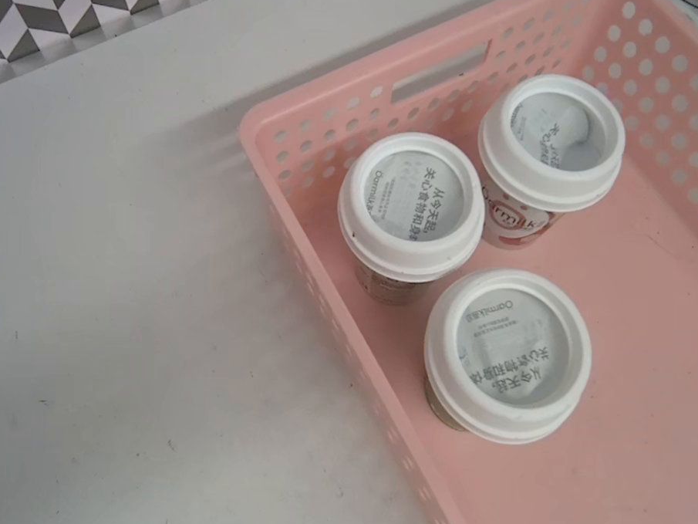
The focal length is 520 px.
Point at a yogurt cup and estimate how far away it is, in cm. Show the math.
Position in the image: (554, 128)
Opposite edges: (547, 75), (556, 220)
Span in the image = sqrt((556 - 547)**2 + (220 - 75)**2) = 145 px
Actual span ~ 7.5 cm
Depth = focal length * actual span / span in the image = 520 * 7.5 / 145 = 26.9 cm
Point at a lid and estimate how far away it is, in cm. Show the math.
Position in the image: (507, 347)
Opposite edges: (424, 356), (591, 356)
Span in the image = 591 - 424 = 167 px
Actual span ~ 7.0 cm
Depth = focal length * actual span / span in the image = 520 * 7.0 / 167 = 21.8 cm
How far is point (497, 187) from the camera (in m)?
0.287
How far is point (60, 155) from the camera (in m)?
0.354
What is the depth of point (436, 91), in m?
0.320
